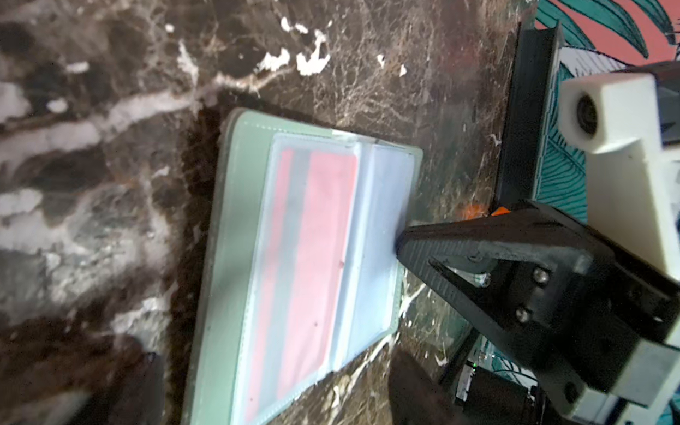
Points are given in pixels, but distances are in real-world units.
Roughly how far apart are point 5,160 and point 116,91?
0.97 inches

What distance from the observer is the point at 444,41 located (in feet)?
0.82

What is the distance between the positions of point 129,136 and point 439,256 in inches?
6.69

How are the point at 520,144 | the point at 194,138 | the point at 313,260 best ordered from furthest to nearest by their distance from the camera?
the point at 520,144 → the point at 313,260 → the point at 194,138

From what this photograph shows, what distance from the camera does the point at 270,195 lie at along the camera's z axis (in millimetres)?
111

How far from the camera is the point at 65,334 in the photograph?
74 mm

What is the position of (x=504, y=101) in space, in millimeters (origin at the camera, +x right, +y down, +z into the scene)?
(189, -126, 466)

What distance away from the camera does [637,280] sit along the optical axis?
189 mm

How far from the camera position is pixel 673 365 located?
0.582ft

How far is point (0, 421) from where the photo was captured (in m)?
0.07

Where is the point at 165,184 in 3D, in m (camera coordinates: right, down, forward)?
(-0.045, -0.007, 0.088)

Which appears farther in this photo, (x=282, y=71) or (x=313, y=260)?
(x=313, y=260)

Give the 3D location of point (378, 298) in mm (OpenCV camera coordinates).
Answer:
(18, 41, 211)

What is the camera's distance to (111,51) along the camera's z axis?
0.07 meters

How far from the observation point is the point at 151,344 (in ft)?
0.31

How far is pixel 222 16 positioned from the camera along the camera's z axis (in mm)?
91

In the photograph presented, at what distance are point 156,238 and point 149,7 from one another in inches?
2.07

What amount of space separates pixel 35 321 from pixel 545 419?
445mm

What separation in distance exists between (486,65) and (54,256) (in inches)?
14.93

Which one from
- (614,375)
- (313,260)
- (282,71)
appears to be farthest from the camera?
(614,375)

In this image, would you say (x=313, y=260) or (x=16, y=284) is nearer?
(x=16, y=284)

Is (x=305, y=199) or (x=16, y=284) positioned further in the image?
(x=305, y=199)

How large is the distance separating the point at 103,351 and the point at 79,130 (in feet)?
0.16
